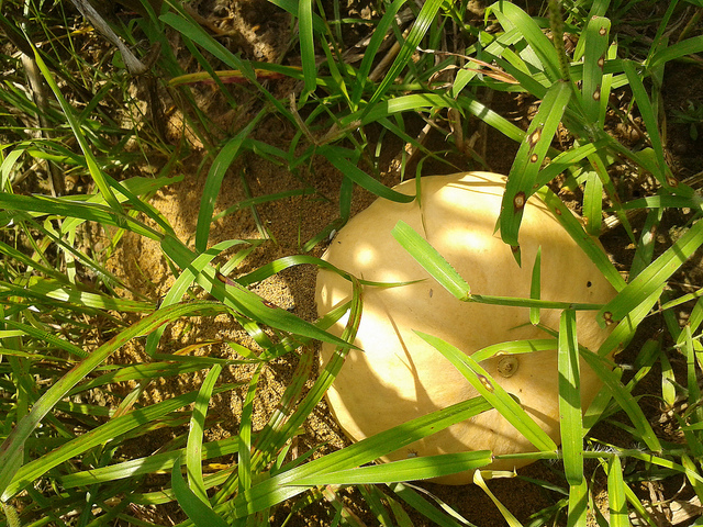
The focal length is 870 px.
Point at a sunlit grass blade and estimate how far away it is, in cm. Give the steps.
Position in the image: (353, 457)
Edge pixels: (219, 509), (484, 402)
Size in pixels = √((484 - 219)² + (509 - 402)²) = 286 px
True size ≈ 21.0 cm
Depth = focal length · true size / size in pixels = 870 · 21.0 / 286 = 63.9 cm
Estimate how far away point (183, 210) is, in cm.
94.6
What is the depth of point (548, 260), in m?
0.729
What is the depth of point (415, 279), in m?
0.729
